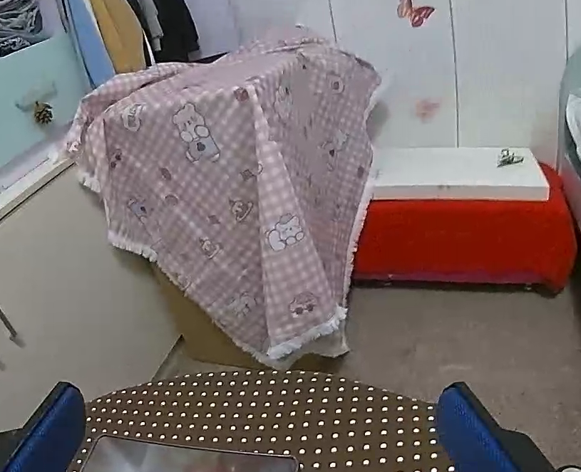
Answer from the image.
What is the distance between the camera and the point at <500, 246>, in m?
Roughly 1.220 metres
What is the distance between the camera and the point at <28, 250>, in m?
Roughly 0.808 metres
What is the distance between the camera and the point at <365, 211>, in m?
Roughly 1.298 metres
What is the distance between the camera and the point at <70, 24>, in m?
Roughly 0.965 metres
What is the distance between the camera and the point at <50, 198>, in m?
Roughly 0.865 metres
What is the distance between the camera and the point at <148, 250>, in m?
Roughly 1.093 metres
